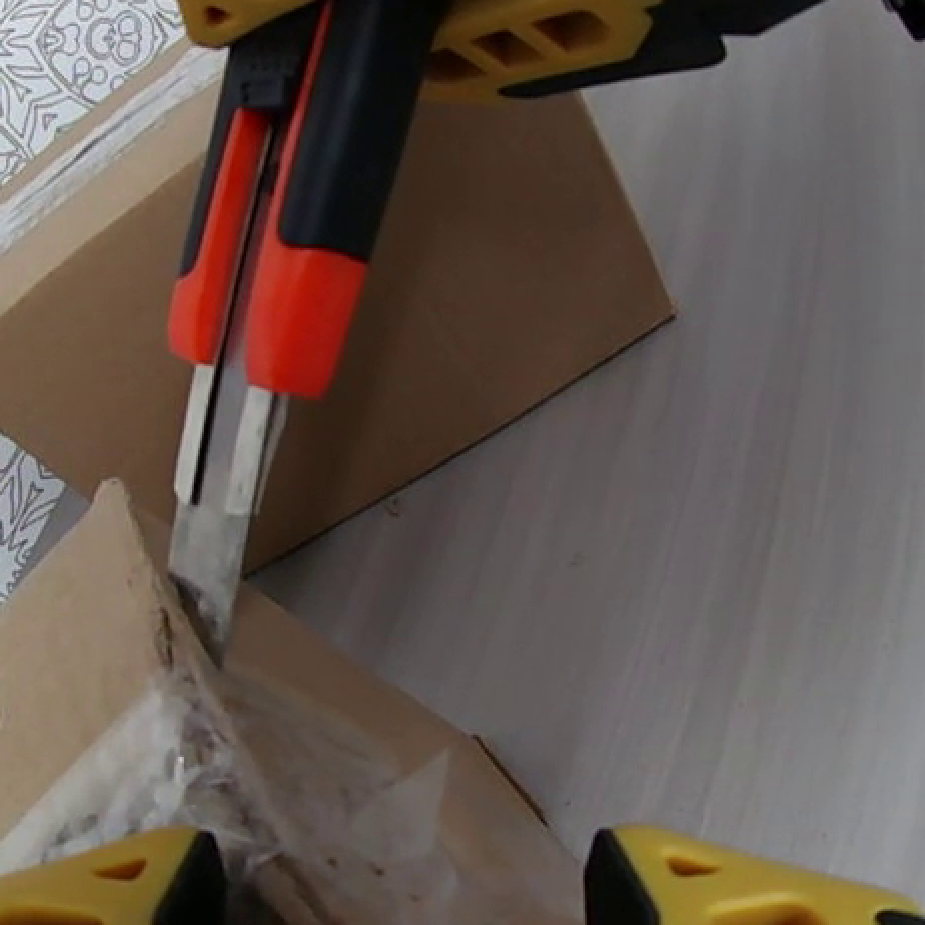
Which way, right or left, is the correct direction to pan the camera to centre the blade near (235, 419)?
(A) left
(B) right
(A) left

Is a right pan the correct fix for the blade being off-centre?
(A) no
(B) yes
(A) no

